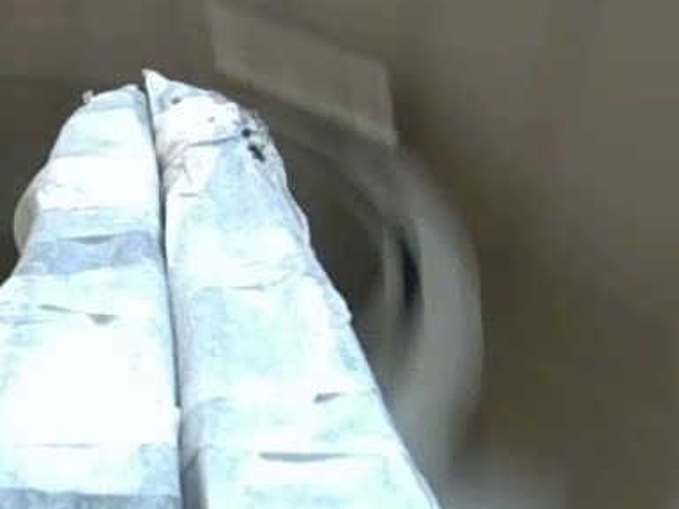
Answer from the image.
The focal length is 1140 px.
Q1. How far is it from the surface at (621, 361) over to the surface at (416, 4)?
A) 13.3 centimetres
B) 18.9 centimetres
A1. B

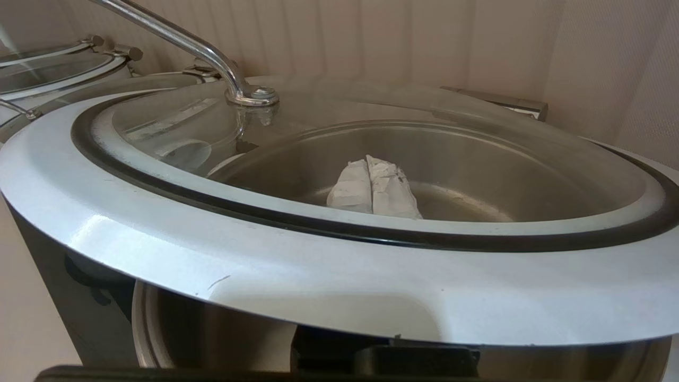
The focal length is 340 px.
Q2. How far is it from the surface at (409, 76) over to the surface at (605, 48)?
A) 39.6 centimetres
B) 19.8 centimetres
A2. B

